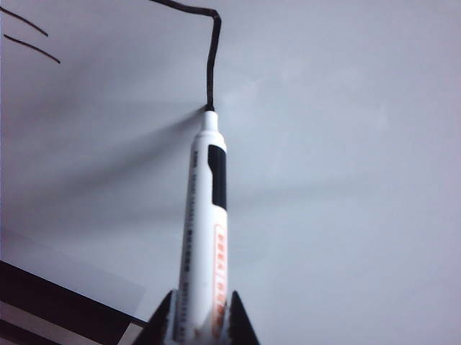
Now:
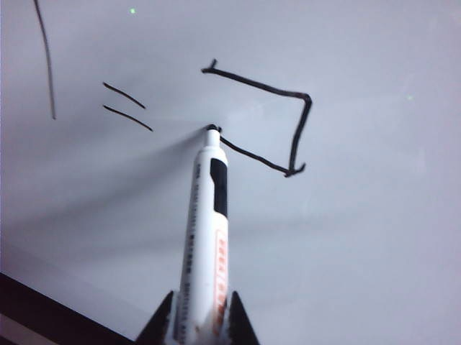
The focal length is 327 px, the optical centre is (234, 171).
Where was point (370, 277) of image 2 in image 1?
[298, 215]
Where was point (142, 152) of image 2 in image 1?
[54, 88]
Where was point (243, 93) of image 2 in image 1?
[147, 11]
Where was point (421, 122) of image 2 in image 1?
[332, 40]
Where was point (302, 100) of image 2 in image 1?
[211, 19]
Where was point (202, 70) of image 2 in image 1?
out of view
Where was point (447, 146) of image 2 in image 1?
[359, 67]
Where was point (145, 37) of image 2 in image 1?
out of view
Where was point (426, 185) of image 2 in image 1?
[342, 113]
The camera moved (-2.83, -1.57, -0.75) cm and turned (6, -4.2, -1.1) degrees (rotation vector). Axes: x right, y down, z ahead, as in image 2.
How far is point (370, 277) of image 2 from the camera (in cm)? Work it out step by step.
Match in image 1: (298, 215)
Lens distortion: small
With the camera's turn undone = (298, 215) rotated by (-6, 4.2, 1.1) degrees = (324, 253)
Parallax in x = 324 - 370 = -46 px
Pixels from centre = 324 - 234 = 90 px
Depth = (focal length * move right - pixels from centre * move ahead) / parallax = (327 * (-2.83) - 90 * (-0.75)) / (-46) = (-925.41 - (-67.5)) / (-46) = -857.91 / (-46) = 18.7 cm
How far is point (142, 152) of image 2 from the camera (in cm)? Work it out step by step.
Match in image 1: (54, 88)
Lens distortion: small
With the camera's turn undone = (54, 88) rotated by (-6, 4.2, 1.1) degrees = (89, 123)
Parallax in x = 89 - 142 = -53 px
Pixels from centre = 89 - 234 = -145 px
Depth = (focal length * move right - pixels from centre * move ahead) / parallax = (327 * (-2.83) - (-145) * (-0.75)) / (-53) = (-925.41 - 108.75) / (-53) = -1034.16 / (-53) = 19.5 cm
